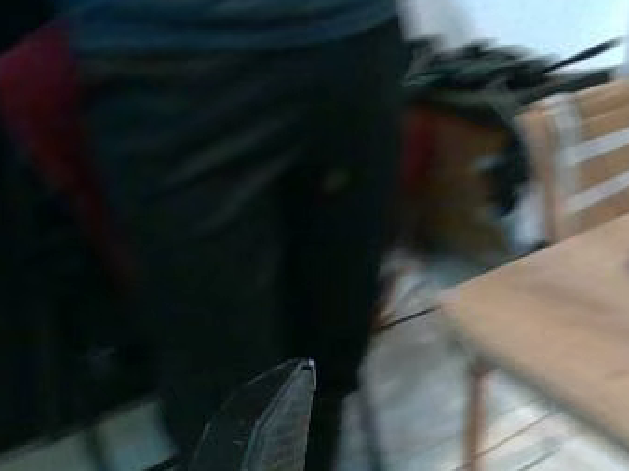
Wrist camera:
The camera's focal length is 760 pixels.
For this image, is the spot at pixel [326, 313] less than 52 centimetres away from the camera? True or false?
False

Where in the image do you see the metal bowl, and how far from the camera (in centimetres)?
No metal bowl visible

Does the camera see the spot at pixel [544, 265] from a shorter distance than the spot at pixel [367, 12]? True or false?
True

Checking: how far is the person at [252, 127] from my camera right now? Report lengths in centimetres. Just the number.
65.9

